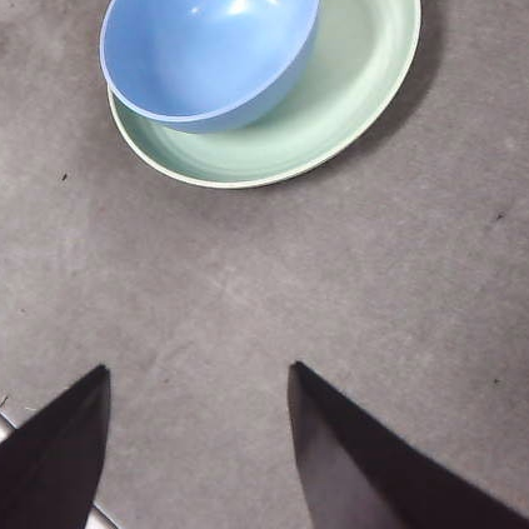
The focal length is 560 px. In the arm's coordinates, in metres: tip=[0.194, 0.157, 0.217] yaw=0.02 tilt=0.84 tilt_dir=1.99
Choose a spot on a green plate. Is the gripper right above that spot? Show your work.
Green plate: pixel (368, 35)
Going straight down, the gripper lands at: (345, 438)
Gap right in the image ≈ 0.039 m
Gap up in the image ≈ 0.230 m
Image right, in the arm's axes = (cos(yaw), sin(yaw)) = (cos(0.02), sin(0.02)) = (1.000, 0.020)
Image up, in the arm's axes = (-sin(yaw), cos(yaw)) = (-0.020, 1.000)
Move = gap right × image right + gap up × image up = 0.039 × (1.000, 0.020) + 0.230 × (-0.020, 1.000) = (0.034, 0.231) m
New position = tip + move = (0.194, 0.157) + (0.034, 0.231) = (0.228, 0.388) m
Length of the move = √(0.034² + 0.231²) = 0.233 m
Lined up (within 0.02 m)? 0.233 ≥ 0.02, so no
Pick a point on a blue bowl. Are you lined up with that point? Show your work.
Blue bowl: pixel (206, 35)
Going straight down, the gripper lands at: (345, 438)
Gap right in the image ≈ -0.063 m
Gap up in the image ≈ 0.257 m
Image right, in the arm's axes = (cos(yaw), sin(yaw)) = (cos(0.02), sin(0.02)) = (1.000, 0.020)
Image up, in the arm's axes = (-sin(yaw), cos(yaw)) = (-0.020, 1.000)
Move = gap right × image right + gap up × image up = -0.063 × (1.000, 0.020) + 0.257 × (-0.020, 1.000) = (-0.068, 0.256) m
New position = tip + move = (0.194, 0.157) + (-0.068, 0.256) = (0.126, 0.413) m
Length of the move = √((-0.068)² + 0.256²) = 0.265 m
Lined up (within 0.02 m)? 0.265 ≥ 0.02, so no
